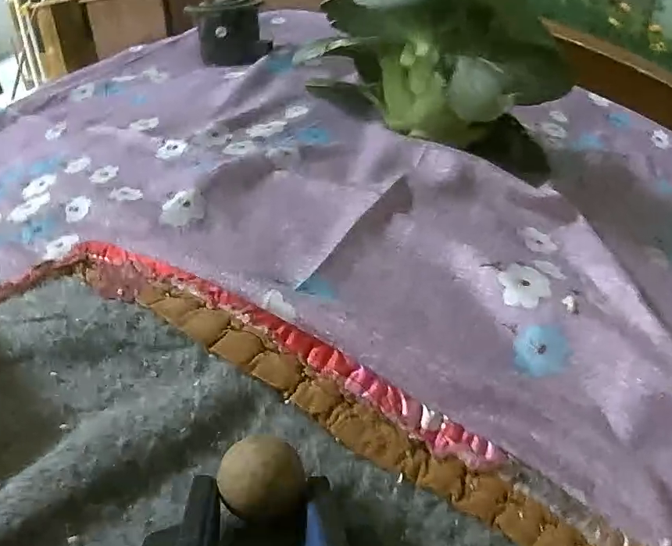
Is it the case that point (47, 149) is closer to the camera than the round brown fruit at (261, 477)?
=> no
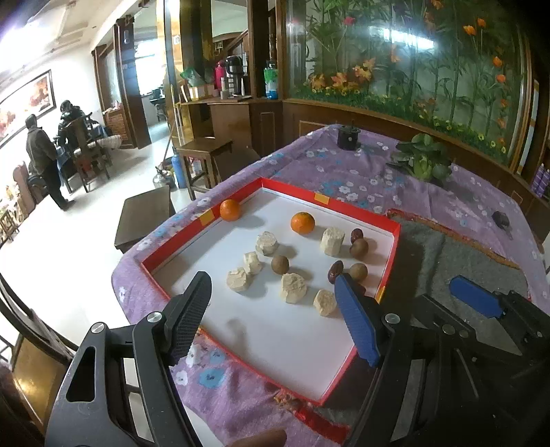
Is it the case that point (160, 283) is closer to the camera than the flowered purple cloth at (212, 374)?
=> no
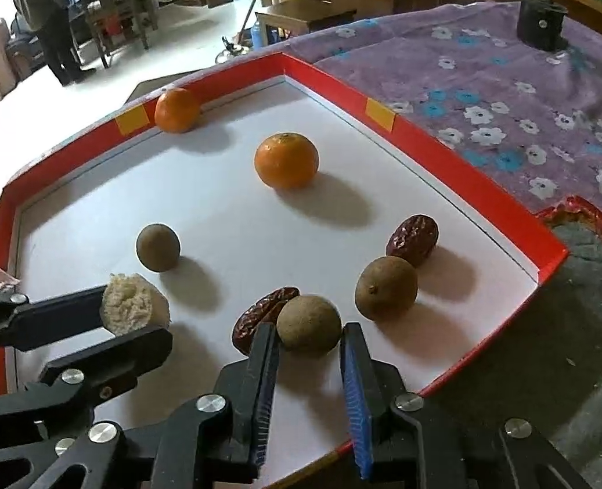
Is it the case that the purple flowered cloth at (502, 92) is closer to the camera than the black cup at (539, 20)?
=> yes
